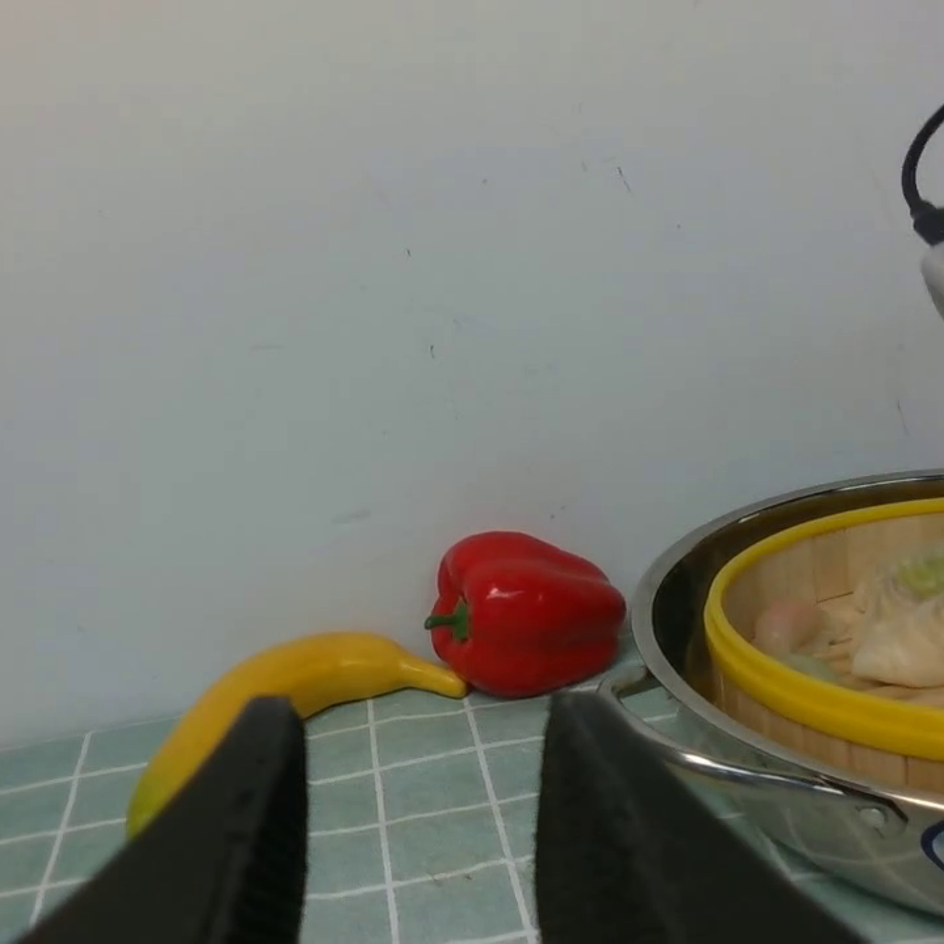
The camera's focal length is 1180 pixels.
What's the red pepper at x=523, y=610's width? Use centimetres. 9.3 cm or so.
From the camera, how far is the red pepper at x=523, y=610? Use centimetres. Looks like 56.8 cm.
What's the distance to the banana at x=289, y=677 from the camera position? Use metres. Estimated at 0.605 m.
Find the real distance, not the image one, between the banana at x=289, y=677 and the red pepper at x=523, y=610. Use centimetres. Roughly 12.8 cm.
